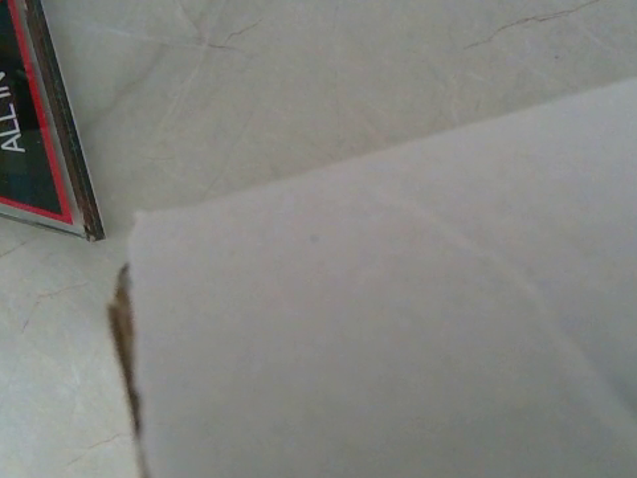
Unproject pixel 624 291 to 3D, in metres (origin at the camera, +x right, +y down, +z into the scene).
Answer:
(0.073, 0.013, 0.124)

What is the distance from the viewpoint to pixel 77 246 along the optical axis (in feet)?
0.44

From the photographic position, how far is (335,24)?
0.430 ft

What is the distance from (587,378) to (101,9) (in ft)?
0.48

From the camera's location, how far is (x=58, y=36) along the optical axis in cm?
13.1

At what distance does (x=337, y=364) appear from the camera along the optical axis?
0.365 feet

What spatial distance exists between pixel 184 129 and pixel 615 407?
0.12 metres

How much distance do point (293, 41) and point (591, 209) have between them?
85mm

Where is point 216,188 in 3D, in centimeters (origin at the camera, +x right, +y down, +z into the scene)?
(-2.6, -1.3, 13.3)

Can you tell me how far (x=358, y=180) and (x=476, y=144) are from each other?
0.03 m

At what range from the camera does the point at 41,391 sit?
0.447 feet

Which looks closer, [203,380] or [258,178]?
[203,380]

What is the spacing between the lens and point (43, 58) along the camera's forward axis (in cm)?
12.6

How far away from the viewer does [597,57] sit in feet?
0.43

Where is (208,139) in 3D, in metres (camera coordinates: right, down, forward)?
(-0.028, -0.025, 0.133)

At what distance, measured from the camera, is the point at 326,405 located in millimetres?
107

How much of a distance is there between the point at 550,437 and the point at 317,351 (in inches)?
2.20

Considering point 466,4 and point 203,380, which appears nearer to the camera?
point 203,380

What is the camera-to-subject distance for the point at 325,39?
13.1 cm

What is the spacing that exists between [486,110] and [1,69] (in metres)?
0.12

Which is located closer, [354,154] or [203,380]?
[203,380]
